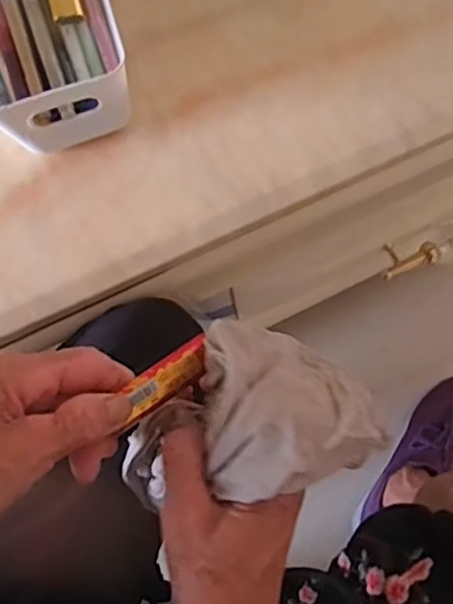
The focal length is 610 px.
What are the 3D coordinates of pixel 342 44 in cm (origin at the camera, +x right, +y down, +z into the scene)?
(9.3, -20.7, 47.0)

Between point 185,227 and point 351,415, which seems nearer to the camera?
point 351,415

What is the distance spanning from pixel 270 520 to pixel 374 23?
38.5cm

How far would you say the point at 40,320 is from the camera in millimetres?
434

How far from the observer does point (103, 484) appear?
385 mm

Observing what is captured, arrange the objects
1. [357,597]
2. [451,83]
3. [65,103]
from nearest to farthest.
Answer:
[357,597] < [65,103] < [451,83]

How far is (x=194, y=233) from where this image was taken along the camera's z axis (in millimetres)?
439

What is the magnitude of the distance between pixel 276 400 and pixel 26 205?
0.842 ft

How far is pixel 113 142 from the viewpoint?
0.461 metres

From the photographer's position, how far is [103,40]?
41.3 centimetres

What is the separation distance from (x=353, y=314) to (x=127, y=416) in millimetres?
576

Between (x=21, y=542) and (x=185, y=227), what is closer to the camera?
(x=21, y=542)

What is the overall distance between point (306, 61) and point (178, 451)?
318 millimetres

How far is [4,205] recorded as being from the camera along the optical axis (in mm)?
453

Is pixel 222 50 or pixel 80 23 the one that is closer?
pixel 80 23

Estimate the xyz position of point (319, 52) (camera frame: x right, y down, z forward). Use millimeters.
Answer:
(74, -199, 469)

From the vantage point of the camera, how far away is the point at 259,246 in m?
0.498

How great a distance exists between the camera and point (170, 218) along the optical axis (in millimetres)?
442

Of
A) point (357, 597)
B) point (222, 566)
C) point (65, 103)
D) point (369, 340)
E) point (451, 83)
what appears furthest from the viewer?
point (369, 340)

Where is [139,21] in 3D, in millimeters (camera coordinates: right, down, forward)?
(-71, -227, 483)

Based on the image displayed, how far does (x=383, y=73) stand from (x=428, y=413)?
0.478 metres

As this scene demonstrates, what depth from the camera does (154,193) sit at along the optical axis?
45.2 cm

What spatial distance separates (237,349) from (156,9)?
32.4 centimetres
